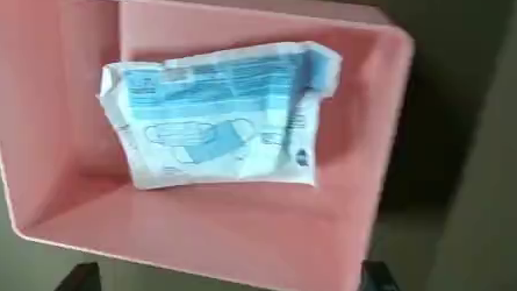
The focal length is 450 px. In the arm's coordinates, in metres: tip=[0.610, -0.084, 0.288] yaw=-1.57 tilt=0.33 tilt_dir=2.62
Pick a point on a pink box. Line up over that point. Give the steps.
Pink box: at (47, 33)
Where the gripper would land: (298, 61)
Offset right in the picture ≈ -0.235 m
Offset up in the picture ≈ 0.014 m
Picture right, in the arm's axes = (cos(yaw), sin(yaw)) = (cos(-1.57), sin(-1.57)) = (0.001, -1.000)
Picture up, in the arm's axes = (-sin(yaw), cos(yaw)) = (1.000, 0.001)
Move = offset right * picture right + offset up * picture up = -0.235 * (0.001, -1.000) + 0.014 * (1.000, 0.001) = (0.014, 0.235) m
New position = tip + move = (0.610, -0.084) + (0.014, 0.235) = (0.624, 0.151) m
Length of the move = sqrt(0.014^2 + 0.235^2) = 0.235 m
Lined up before moving (within 0.02 m)? 0.235 >= 0.02, so no
